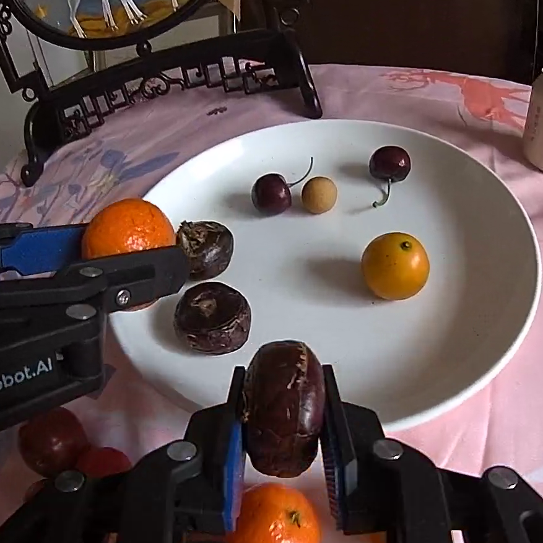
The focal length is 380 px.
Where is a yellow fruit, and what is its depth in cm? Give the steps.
Position in the image: (395, 261)
Opposite edges: (387, 233), (403, 299)
Span in pixels = √((403 - 387)² + (299 - 233)²) = 68 px
True span ≈ 3.4 cm
Distance from the camera = focal length · true span / span in pixels = 380 · 3.4 / 68 = 19.0 cm
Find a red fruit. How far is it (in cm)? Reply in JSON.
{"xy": [51, 440], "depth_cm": 14.7}
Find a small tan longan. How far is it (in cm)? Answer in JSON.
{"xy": [320, 194], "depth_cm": 24.7}
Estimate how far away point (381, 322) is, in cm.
19.8
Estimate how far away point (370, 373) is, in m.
0.179
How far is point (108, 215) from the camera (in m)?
0.133
